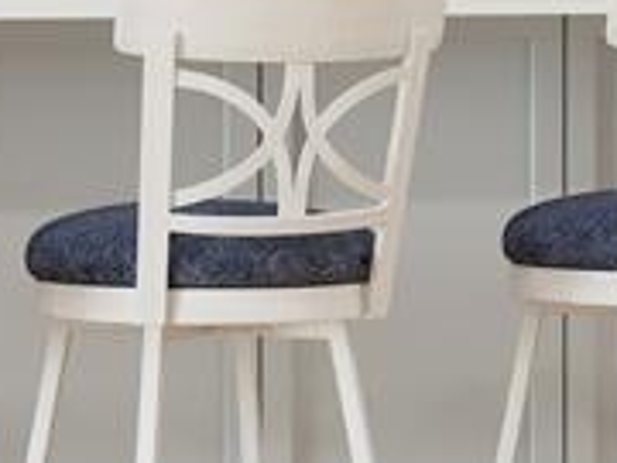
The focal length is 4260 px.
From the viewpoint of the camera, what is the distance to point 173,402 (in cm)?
500

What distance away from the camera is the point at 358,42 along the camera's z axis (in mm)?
4303

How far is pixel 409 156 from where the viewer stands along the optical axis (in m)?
4.39

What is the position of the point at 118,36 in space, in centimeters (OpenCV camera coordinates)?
(-19, -20, 431)

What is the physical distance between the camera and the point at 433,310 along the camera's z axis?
16.8ft

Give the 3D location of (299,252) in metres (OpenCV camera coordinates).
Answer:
(-0.01, 0.02, 4.34)

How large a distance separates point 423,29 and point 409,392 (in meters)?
0.83

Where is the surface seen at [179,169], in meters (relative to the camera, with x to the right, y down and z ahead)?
(-0.15, -0.07, 4.97)

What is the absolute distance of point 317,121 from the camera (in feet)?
14.1

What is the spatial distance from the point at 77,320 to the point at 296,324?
228 millimetres

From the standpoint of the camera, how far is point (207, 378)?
5.01 meters

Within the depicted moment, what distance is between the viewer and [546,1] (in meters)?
4.79

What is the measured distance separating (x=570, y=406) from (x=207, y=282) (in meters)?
1.00

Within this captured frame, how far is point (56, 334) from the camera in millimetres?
4467

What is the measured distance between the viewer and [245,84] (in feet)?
16.3
